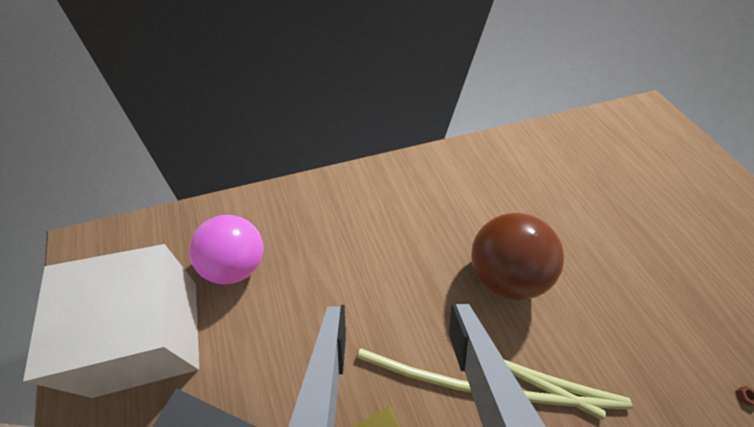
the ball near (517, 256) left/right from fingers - Right by 8 centimeters.
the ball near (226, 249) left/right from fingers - Left by 9 centimeters.
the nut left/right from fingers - Right by 22 centimeters.
